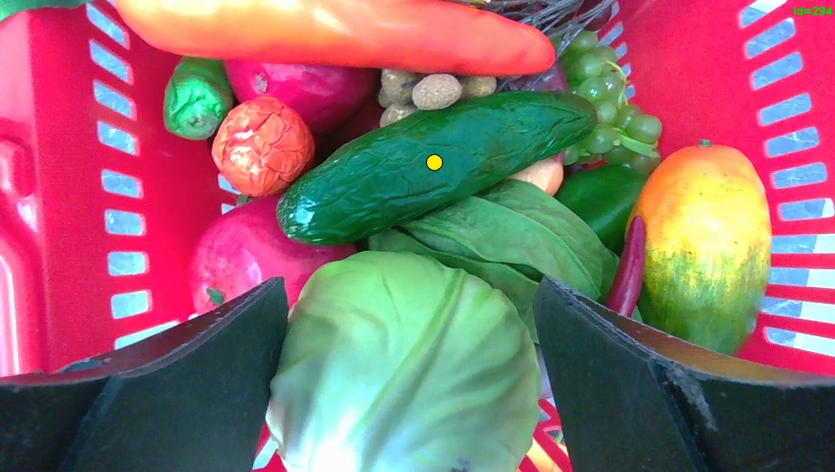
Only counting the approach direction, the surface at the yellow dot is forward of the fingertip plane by 0.059 m.
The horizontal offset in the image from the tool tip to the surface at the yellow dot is 0.009 m right.
